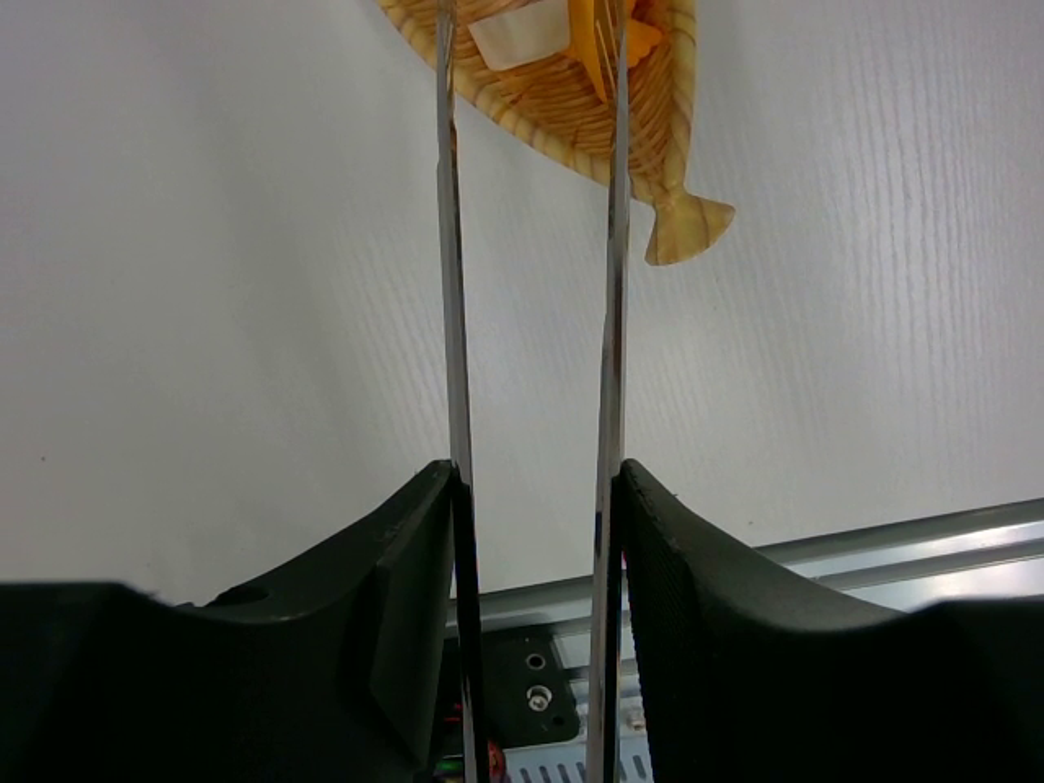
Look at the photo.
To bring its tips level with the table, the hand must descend 14.0 cm.
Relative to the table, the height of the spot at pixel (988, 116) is 0.0 cm.
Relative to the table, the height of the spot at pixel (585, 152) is 4.0 cm.
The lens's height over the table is 27.3 cm.
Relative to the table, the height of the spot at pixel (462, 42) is 2.2 cm.
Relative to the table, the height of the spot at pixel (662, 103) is 3.8 cm.
